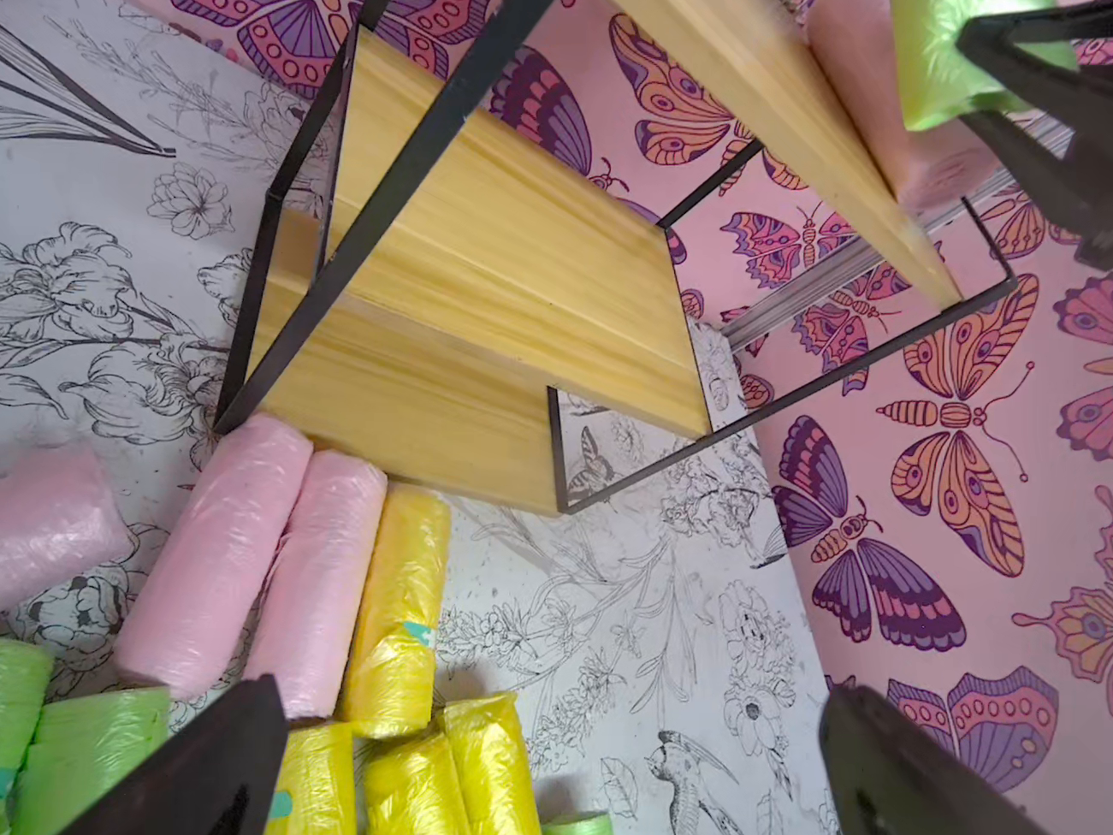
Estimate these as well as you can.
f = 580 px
> Quick one: is the yellow roll @ <387, 701> under 9 cm wide?
Yes.
> i need the depth for the yellow roll @ <387, 701>
In centimeters, please. Digits only.
32.8
